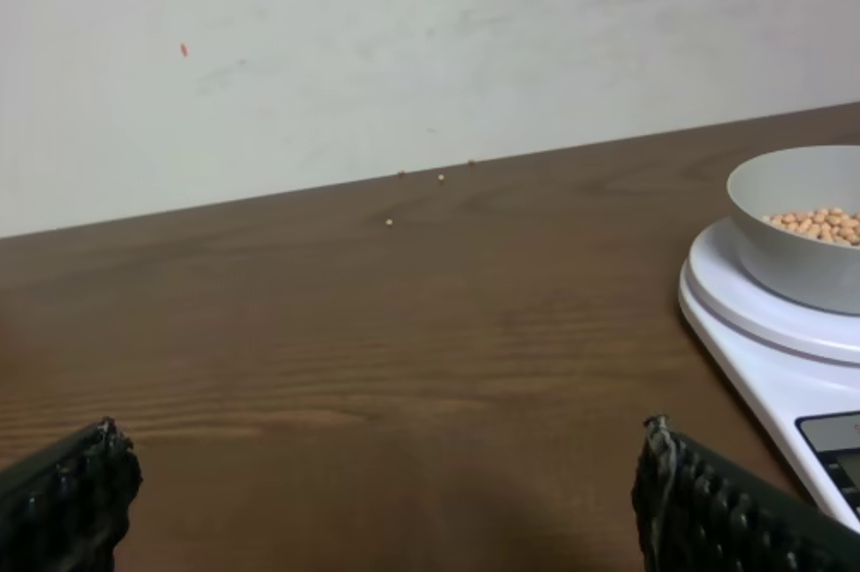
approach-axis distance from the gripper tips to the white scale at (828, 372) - 14.4cm
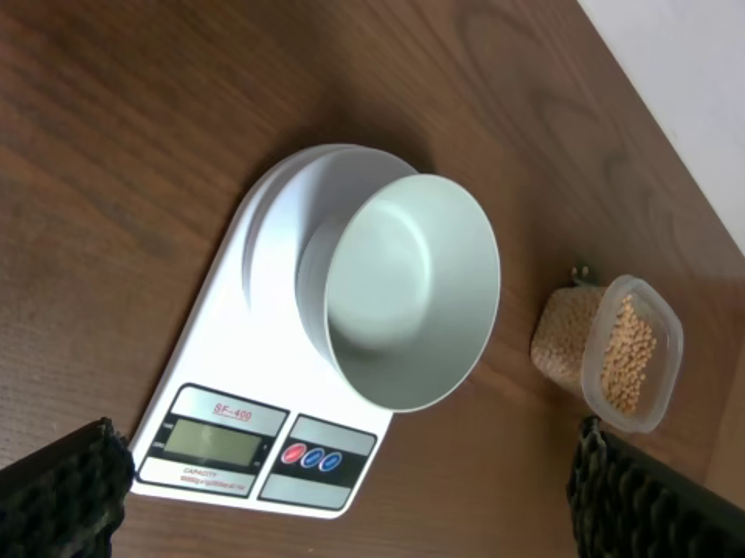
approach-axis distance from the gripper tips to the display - 12.7cm
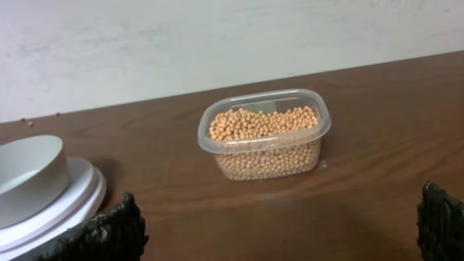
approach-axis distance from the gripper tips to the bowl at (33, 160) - 22.6cm
